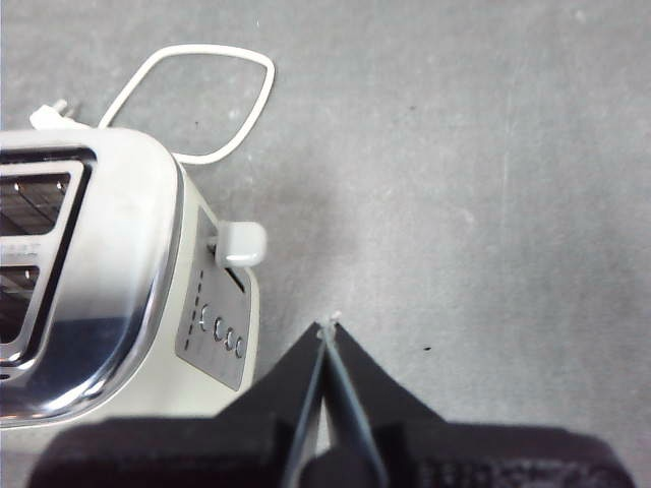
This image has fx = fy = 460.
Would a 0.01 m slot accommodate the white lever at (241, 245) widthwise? No
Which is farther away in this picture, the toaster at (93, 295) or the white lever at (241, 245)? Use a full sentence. Seen from the camera, of the toaster at (93, 295) and the white lever at (241, 245) the further one is the white lever.
